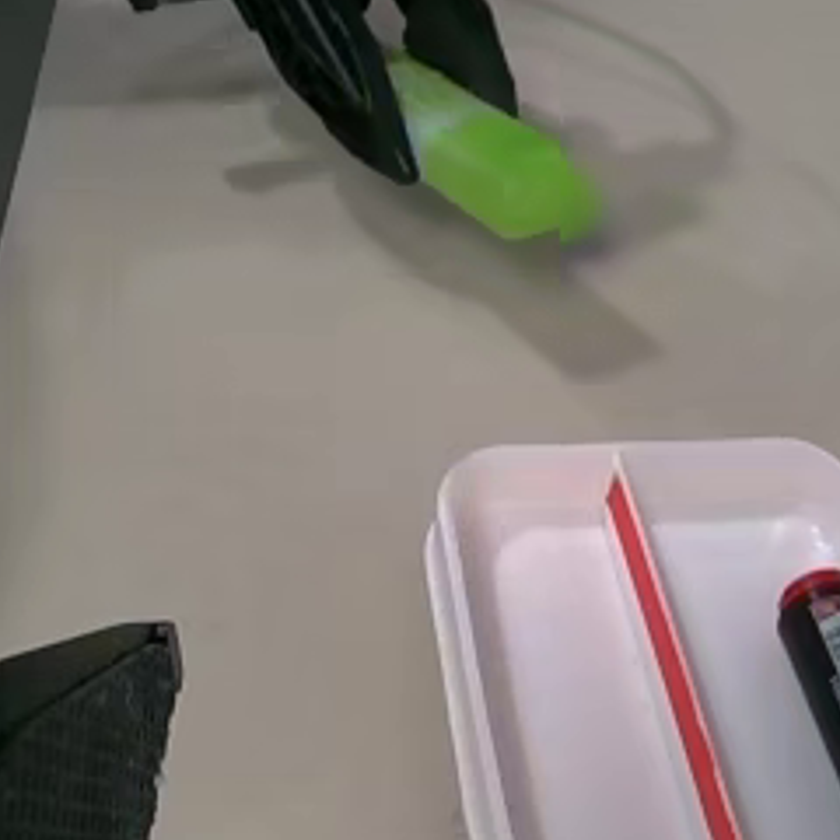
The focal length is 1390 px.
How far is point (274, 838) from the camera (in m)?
0.23
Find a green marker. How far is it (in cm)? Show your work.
Position in the image: (484, 159)
Endpoints: (402, 117), (594, 225)
Size in pixels = sqrt((594 - 402)**2 + (225 - 117)**2) = 220 px
Physical size ~ 5.4 cm
Depth = focal length * physical size / size in pixels = 1390 * 5.4 / 220 = 34.1 cm
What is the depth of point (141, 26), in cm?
40.8
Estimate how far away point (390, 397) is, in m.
0.31
